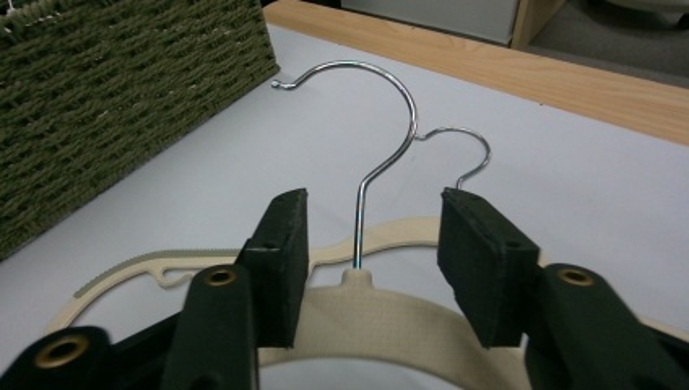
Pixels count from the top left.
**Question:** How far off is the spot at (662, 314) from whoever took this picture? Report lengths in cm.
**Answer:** 16 cm from the camera.

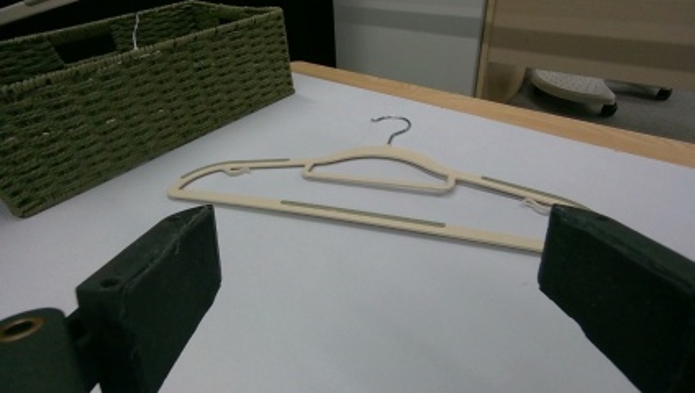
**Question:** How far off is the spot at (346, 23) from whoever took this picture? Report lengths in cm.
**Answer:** 170 cm from the camera.

